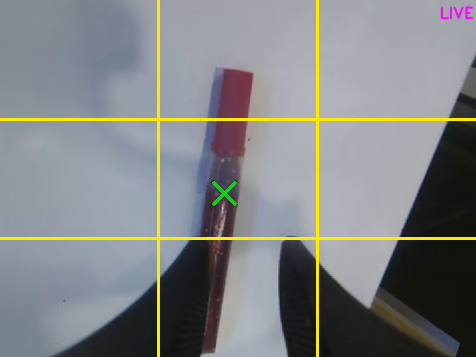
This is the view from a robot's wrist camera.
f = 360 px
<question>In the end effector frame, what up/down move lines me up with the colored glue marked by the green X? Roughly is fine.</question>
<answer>Up: 10 mm</answer>
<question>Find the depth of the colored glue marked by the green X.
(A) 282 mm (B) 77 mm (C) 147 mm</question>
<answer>C</answer>
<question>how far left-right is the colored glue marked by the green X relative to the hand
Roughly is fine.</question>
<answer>Left: 8 mm</answer>
